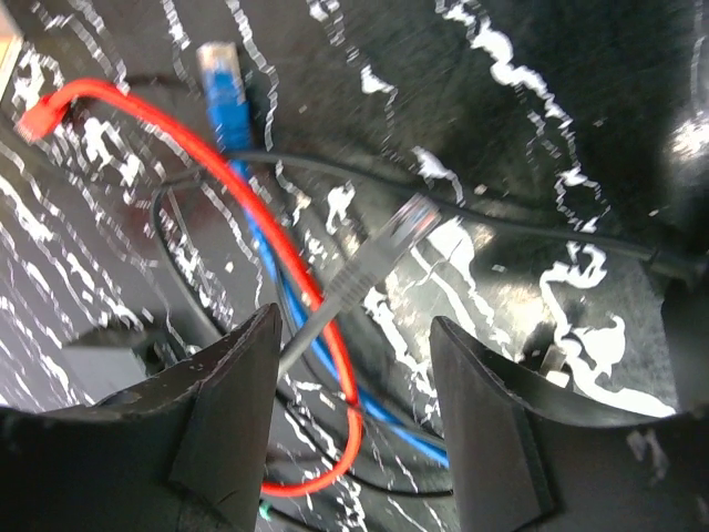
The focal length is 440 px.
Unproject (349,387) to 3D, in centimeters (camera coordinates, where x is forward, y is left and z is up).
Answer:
(18.6, 0.4, -5.0)

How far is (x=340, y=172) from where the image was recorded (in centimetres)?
15.5

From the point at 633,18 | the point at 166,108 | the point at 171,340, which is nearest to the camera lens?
the point at 633,18

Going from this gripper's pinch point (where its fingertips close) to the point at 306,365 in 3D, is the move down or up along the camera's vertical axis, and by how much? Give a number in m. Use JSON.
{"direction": "down", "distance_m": 0.031}

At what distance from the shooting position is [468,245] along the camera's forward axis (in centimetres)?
15.6

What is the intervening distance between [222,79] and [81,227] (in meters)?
0.179

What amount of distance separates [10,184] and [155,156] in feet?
0.546

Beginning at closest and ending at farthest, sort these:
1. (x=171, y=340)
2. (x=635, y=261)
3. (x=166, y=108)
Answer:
(x=635, y=261)
(x=166, y=108)
(x=171, y=340)

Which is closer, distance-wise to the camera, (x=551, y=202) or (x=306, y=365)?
(x=551, y=202)

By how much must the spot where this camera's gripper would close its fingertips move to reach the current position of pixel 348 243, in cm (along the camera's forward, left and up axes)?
(3.2, 0.3, 3.1)

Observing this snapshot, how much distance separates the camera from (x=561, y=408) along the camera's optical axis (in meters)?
0.072

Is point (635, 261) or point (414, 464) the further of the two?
point (414, 464)

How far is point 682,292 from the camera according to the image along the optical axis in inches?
4.68

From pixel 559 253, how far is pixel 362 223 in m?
0.073

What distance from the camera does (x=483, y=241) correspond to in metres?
0.153

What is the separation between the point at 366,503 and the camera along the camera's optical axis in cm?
26.4

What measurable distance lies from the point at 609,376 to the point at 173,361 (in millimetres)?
261

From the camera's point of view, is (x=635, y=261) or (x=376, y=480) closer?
(x=635, y=261)

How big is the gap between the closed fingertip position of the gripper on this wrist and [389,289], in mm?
38

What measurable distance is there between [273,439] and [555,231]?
226mm

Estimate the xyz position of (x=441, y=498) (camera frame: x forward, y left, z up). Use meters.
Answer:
(0.225, -0.043, -0.119)

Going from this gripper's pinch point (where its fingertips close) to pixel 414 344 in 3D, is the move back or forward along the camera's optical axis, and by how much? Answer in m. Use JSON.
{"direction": "forward", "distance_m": 0.039}

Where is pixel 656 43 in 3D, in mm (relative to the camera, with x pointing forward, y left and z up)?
(107, -74, 57)

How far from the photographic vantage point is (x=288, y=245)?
165 millimetres

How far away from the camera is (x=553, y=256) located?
0.143m

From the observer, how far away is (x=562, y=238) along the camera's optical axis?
0.135 metres

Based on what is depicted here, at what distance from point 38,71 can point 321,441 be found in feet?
0.845
